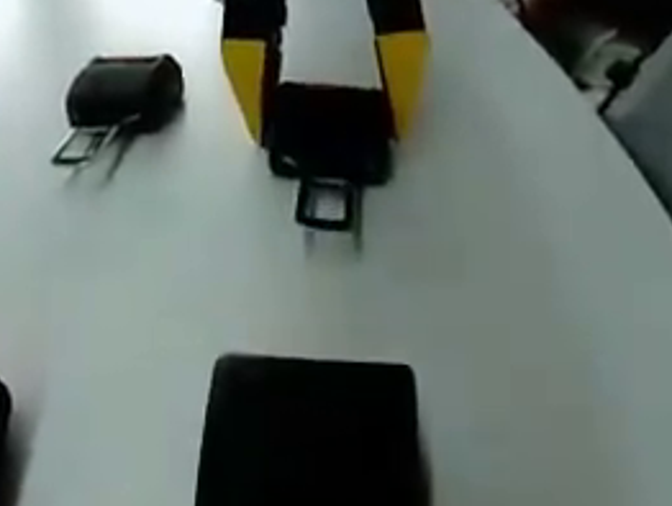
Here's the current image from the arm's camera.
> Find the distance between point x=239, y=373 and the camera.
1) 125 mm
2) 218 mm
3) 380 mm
1) 125 mm
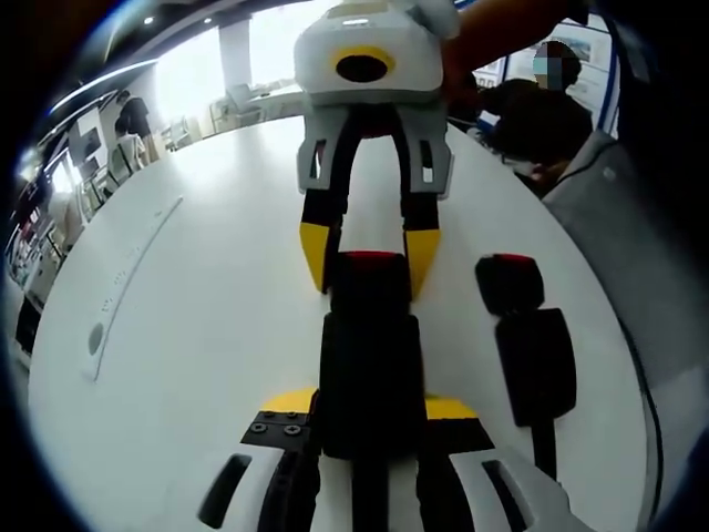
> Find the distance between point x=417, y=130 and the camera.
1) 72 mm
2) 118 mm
2) 118 mm
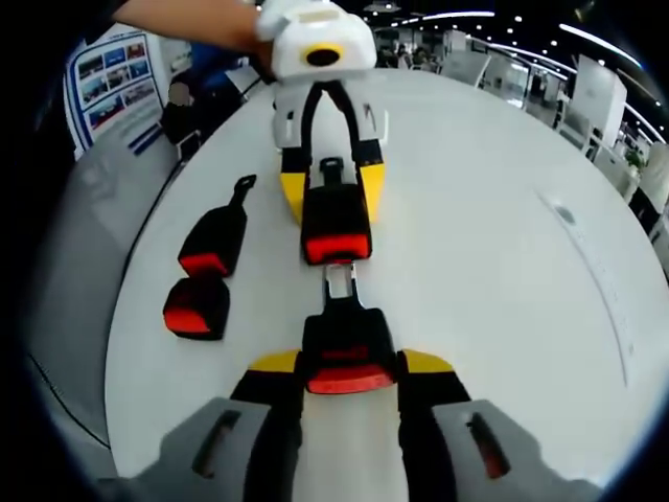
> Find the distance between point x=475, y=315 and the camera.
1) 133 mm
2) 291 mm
1) 133 mm
